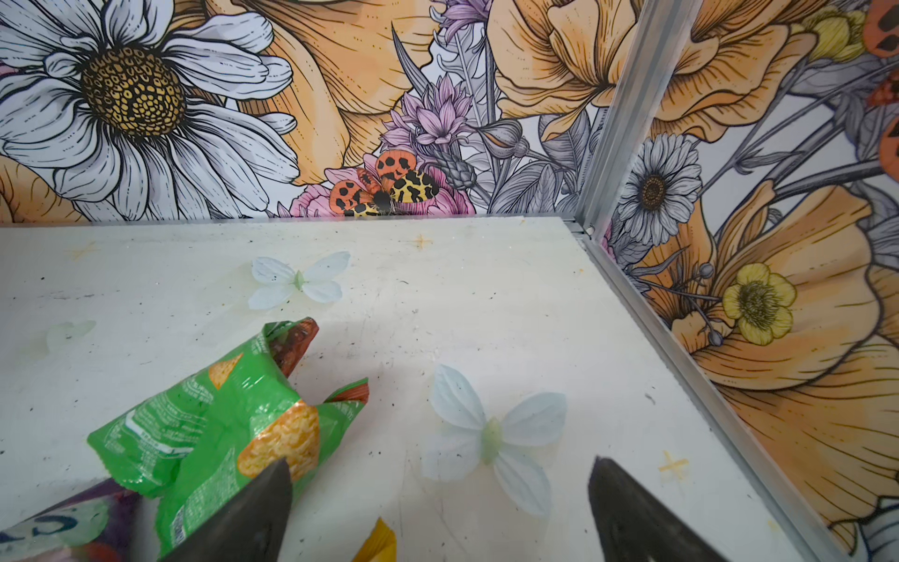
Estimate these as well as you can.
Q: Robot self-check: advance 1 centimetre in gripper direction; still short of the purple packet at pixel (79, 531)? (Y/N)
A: Y
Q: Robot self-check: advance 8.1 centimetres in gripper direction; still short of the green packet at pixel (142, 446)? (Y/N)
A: N
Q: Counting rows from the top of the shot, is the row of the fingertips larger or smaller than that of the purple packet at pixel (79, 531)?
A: The row number is smaller for the fingertips.
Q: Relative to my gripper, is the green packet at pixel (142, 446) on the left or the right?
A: Left, judging by the image.
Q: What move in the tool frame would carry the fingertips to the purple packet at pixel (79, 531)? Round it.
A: Move 7 inches to the left, 3 inches down and 1 inch forward.
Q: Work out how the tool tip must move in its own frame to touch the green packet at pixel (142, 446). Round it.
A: Measured from the fingertips in the tool frame, the green packet at pixel (142, 446) lies 6 inches to the left, 2 inches down and 2 inches forward.
